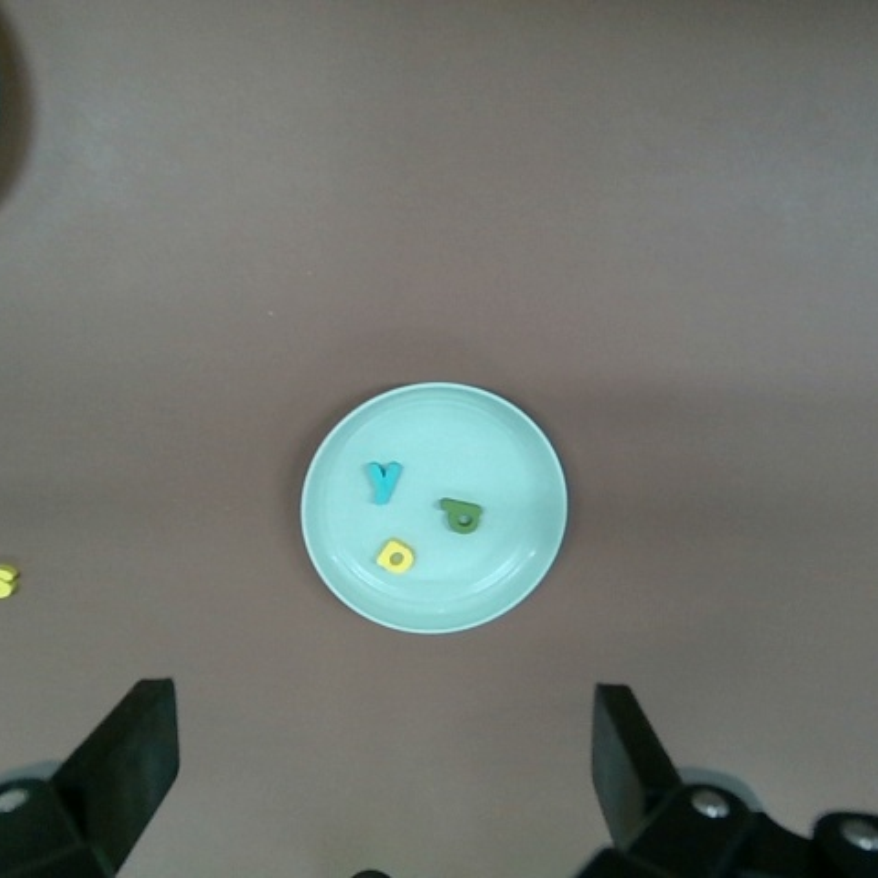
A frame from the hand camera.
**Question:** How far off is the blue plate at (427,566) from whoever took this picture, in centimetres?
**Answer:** About 56.1 centimetres.

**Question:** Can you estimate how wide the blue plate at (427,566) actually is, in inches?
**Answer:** About 7.8 inches.

